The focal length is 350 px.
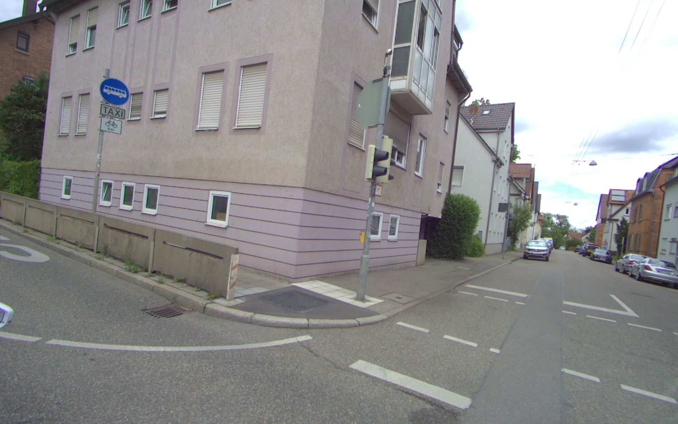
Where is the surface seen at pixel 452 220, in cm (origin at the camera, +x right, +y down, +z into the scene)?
(567, -6, 1761)

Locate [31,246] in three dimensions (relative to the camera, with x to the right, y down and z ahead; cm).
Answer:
(-713, 55, 803)

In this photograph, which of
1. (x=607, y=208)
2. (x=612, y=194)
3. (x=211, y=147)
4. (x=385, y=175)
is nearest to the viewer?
(x=385, y=175)

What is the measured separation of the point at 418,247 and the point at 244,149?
25.1 ft

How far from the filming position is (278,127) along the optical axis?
23.7 ft

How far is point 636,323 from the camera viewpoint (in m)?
7.44

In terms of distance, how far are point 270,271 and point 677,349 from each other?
7.31m

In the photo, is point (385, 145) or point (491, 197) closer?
point (385, 145)

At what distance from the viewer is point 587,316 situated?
25.2 ft

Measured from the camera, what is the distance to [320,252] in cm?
752

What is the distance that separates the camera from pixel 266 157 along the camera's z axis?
738cm

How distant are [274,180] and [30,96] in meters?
18.0

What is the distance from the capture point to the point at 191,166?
8.71m

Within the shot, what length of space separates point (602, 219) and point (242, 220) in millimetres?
86280

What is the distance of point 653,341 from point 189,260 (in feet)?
27.0

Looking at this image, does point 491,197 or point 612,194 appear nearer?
point 491,197

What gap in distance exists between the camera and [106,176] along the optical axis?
11.0 metres

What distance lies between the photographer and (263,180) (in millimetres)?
7412

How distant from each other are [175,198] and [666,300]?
52.1ft

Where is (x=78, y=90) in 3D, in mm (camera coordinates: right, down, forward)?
(-9227, -4443, 12267)

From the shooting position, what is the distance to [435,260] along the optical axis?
1703 cm

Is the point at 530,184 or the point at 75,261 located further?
the point at 530,184

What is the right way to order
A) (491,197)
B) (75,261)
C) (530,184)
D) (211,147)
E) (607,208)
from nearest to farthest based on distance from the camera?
(75,261) → (211,147) → (491,197) → (530,184) → (607,208)
